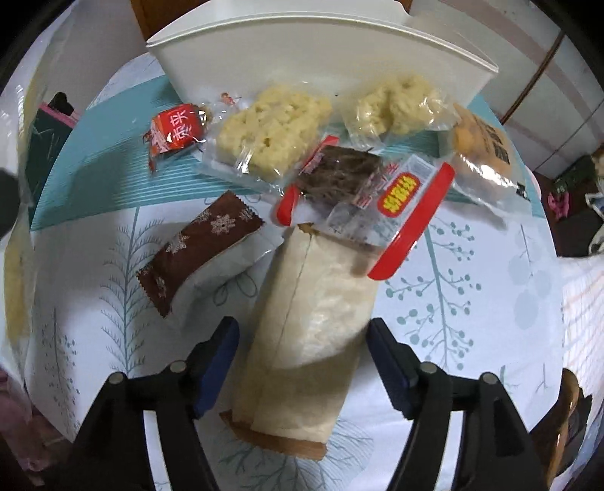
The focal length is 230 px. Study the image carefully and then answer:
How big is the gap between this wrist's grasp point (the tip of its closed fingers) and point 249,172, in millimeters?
99

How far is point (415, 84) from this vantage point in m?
0.127

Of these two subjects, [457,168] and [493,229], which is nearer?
[457,168]

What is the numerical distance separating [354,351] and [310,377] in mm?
24

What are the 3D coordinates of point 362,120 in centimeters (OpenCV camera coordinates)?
(4.3, -9.8, 13.8)

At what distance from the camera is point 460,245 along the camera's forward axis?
13.8 centimetres

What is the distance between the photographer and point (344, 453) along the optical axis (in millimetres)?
101

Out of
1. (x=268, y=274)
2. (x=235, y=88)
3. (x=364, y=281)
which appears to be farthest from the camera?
(x=235, y=88)

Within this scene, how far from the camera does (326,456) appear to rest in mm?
101

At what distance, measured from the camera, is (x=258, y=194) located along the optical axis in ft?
0.467

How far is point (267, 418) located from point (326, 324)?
0.055 meters

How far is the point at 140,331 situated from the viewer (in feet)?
0.389

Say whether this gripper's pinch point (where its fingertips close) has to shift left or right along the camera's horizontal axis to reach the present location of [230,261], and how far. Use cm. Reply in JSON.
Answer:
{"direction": "left", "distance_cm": 3.8}

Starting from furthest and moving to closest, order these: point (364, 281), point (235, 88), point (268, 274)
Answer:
point (235, 88) > point (268, 274) > point (364, 281)

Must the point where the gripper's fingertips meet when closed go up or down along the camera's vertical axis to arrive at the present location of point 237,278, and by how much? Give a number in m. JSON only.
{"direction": "up", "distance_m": 0.026}

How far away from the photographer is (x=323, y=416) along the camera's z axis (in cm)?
9.2

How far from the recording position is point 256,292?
0.419 feet

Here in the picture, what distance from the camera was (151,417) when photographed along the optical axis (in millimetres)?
102

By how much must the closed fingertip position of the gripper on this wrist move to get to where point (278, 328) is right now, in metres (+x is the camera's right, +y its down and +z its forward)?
(-0.012, -0.006, -0.029)

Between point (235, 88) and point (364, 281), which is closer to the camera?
point (364, 281)

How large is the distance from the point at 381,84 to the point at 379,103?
0.042 metres

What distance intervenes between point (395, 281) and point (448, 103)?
14.2 cm

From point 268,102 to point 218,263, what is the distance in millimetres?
119

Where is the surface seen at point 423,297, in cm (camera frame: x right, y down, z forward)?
(7.5, 2.3, 12.8)

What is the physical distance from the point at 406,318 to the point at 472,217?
10.2cm

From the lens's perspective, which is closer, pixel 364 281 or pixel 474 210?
pixel 364 281

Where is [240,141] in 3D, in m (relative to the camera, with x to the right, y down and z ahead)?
(-0.039, -0.075, 0.129)
